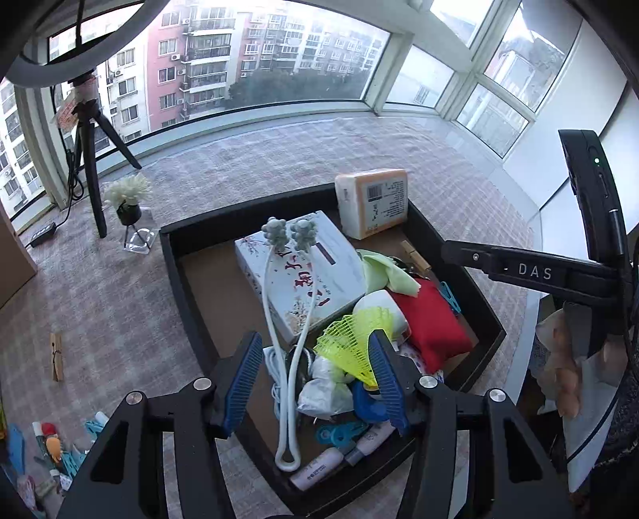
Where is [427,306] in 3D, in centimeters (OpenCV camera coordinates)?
(13.1, 4.1, 26.4)

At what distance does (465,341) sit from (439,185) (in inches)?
16.93

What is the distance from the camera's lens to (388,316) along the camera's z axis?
188mm

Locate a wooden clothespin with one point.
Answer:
[56, 356]

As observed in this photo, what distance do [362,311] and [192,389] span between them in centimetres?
15.2

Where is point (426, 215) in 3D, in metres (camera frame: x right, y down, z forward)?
(0.216, -0.109, 0.437)

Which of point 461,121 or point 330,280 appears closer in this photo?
point 330,280

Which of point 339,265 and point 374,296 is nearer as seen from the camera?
point 374,296

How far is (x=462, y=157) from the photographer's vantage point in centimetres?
74.4

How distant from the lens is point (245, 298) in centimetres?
26.0

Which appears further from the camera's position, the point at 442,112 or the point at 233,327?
the point at 442,112

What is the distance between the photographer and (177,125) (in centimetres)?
37.2

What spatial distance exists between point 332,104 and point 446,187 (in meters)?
0.398

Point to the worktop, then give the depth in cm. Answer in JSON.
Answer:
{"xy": [240, 160], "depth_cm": 38.6}

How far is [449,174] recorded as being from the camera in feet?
1.955

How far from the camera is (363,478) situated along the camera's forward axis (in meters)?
0.152

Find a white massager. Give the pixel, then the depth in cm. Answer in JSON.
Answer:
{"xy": [282, 386], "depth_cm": 19.8}

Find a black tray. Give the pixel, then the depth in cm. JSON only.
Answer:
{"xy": [172, 256], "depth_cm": 21.5}

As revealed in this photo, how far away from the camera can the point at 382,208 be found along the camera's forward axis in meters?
0.319

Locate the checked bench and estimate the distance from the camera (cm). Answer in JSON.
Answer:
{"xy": [120, 304], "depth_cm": 21.4}

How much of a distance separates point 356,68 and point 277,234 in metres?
0.673

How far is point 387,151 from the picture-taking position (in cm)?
54.4
